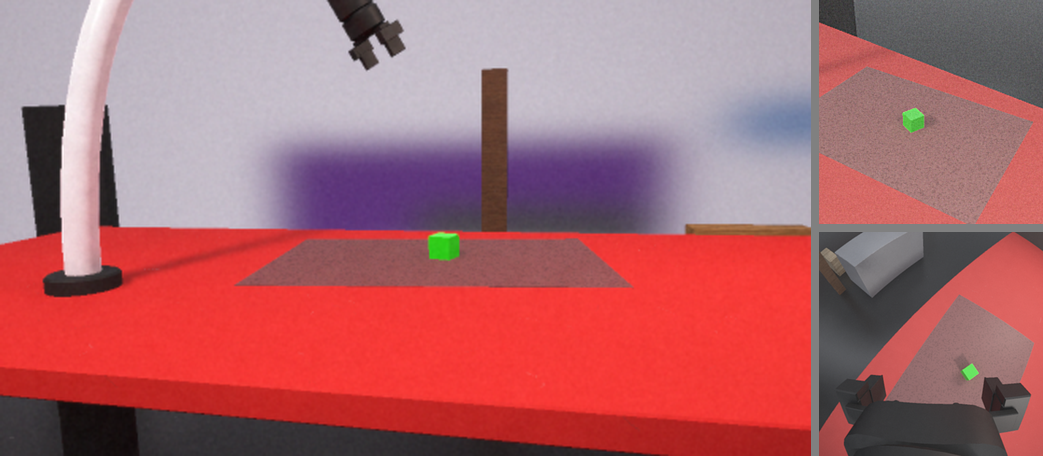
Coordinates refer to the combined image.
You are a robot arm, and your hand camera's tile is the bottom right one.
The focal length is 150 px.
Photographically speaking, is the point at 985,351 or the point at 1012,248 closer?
the point at 985,351

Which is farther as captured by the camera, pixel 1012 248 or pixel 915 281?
pixel 915 281

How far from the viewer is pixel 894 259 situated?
4.220ft

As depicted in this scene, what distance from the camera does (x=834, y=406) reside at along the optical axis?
3.652 ft

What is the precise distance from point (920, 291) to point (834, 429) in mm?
1382

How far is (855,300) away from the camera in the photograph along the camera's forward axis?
1.44 m

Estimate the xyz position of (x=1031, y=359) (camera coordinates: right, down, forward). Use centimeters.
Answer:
(36.6, 5.8, 44.2)

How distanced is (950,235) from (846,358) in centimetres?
217.5

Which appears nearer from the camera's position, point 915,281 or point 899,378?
point 899,378

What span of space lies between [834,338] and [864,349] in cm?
40.9

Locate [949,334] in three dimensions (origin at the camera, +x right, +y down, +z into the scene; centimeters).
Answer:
(5.8, -3.1, 47.1)

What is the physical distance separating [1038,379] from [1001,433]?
0.778ft

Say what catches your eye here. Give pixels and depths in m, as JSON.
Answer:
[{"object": "cube", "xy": [969, 372], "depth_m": 0.400}]

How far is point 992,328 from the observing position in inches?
18.80

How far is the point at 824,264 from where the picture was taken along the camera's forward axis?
1.02 metres

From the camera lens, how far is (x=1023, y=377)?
425 mm

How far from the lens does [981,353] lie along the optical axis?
17.78 inches

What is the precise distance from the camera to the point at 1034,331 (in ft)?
1.55
